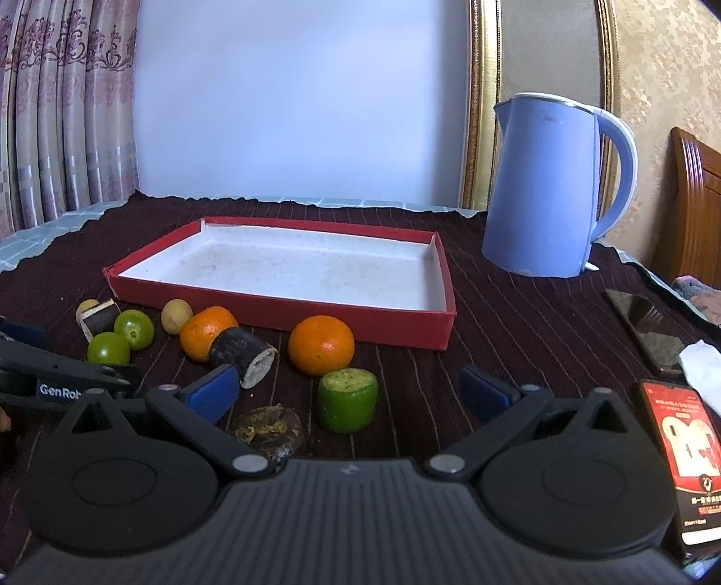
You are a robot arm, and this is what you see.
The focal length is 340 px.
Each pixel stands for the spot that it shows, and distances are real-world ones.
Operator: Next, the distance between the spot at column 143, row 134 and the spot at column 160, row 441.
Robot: distance from the spot at column 143, row 134 to the spot at column 160, row 441 is roughly 139.7 centimeters
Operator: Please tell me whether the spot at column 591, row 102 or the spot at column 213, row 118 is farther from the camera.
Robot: For the spot at column 591, row 102 versus the spot at column 213, row 118, the deeper object is the spot at column 213, row 118.
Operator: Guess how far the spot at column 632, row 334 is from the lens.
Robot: From where the picture was taken, the spot at column 632, row 334 is about 24.7 centimeters away.
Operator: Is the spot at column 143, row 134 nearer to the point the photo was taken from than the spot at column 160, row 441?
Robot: Nope
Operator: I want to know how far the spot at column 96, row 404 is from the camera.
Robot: Along the camera's viewing axis, the spot at column 96, row 404 is 6.6 centimeters out.
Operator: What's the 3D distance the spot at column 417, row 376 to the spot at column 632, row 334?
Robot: The spot at column 632, row 334 lies at a distance from the spot at column 417, row 376 of about 24.3 centimeters.
